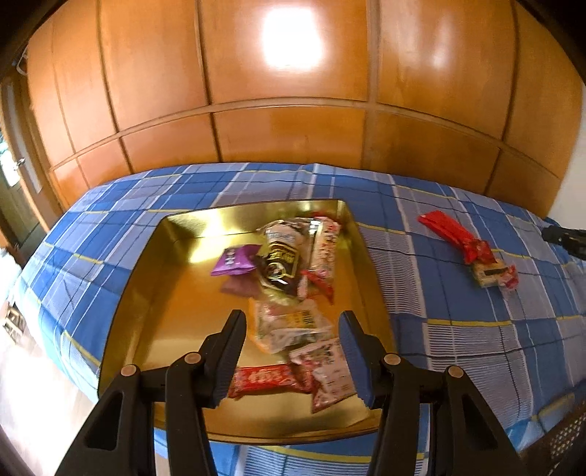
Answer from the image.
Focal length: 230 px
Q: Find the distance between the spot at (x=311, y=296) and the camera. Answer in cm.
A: 25.7 cm
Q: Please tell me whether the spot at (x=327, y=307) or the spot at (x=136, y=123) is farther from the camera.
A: the spot at (x=136, y=123)
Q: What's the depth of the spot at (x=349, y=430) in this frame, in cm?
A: 15.0 cm
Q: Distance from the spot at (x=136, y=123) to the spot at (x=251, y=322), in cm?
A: 69.5 cm
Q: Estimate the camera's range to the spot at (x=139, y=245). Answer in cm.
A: 33.9 cm
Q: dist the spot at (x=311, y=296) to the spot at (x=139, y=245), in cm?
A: 31.6 cm
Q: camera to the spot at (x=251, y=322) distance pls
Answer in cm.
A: 23.8 cm
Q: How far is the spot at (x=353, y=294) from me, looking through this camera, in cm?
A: 25.4 cm
